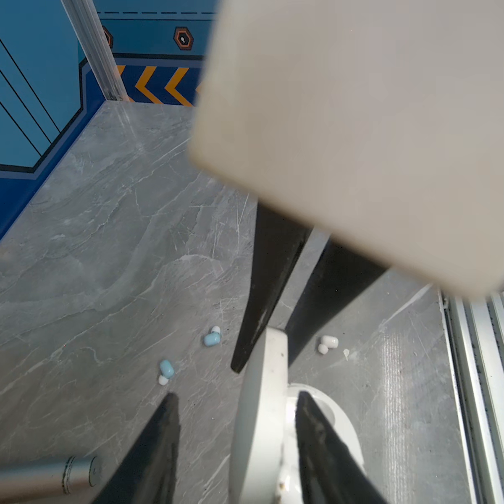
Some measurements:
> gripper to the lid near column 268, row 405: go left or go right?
Right
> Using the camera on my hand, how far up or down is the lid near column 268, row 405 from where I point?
Up: 0.9 centimeters
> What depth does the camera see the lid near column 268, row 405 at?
8.6 centimeters
